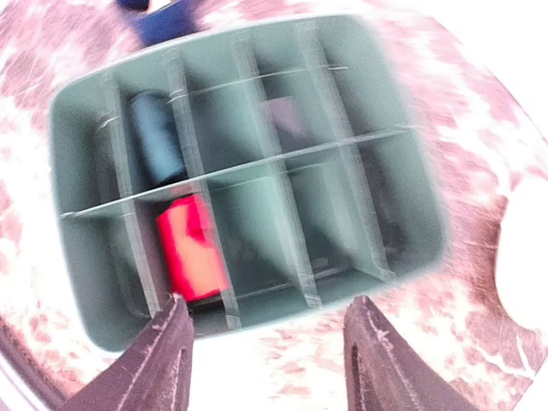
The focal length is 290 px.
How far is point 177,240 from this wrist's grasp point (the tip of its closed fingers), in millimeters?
181

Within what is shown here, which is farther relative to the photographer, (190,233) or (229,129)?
(229,129)

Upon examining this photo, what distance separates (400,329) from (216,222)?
226 mm

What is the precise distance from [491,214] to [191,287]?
355mm

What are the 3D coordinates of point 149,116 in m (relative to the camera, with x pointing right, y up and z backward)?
(-0.109, 0.085, -0.252)

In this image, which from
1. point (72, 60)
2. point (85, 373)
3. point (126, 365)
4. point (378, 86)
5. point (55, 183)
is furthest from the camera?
point (72, 60)

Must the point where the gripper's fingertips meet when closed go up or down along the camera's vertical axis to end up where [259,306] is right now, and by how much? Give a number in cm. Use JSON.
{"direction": "down", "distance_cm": 5.3}

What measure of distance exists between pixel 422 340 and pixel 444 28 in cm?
42.1

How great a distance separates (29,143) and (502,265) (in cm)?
59.9

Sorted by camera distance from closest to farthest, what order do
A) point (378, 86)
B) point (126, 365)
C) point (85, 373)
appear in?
point (126, 365) < point (378, 86) < point (85, 373)

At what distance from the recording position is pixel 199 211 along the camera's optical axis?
9.84 inches

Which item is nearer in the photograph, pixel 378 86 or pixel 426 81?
pixel 378 86

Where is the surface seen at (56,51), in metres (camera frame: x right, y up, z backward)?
(-0.287, 0.212, -0.293)

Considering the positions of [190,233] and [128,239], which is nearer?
[190,233]

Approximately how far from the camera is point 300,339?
272mm

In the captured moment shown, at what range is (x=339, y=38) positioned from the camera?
0.248 m

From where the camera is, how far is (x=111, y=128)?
28.5 centimetres

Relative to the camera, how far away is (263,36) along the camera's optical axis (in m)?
0.229

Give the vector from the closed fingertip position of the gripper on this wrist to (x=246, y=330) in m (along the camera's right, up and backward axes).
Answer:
(-0.014, -0.055, -0.110)

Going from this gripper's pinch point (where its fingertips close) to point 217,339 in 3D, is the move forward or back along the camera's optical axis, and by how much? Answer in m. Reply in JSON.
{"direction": "forward", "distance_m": 0.108}

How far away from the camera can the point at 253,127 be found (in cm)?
29.0

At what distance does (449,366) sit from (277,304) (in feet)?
0.820

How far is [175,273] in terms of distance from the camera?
0.801 ft

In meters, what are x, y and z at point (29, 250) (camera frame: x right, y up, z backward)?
(-0.279, -0.052, -0.267)

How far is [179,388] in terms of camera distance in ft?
0.218

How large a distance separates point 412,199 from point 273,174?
12.2 cm

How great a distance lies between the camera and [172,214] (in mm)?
248
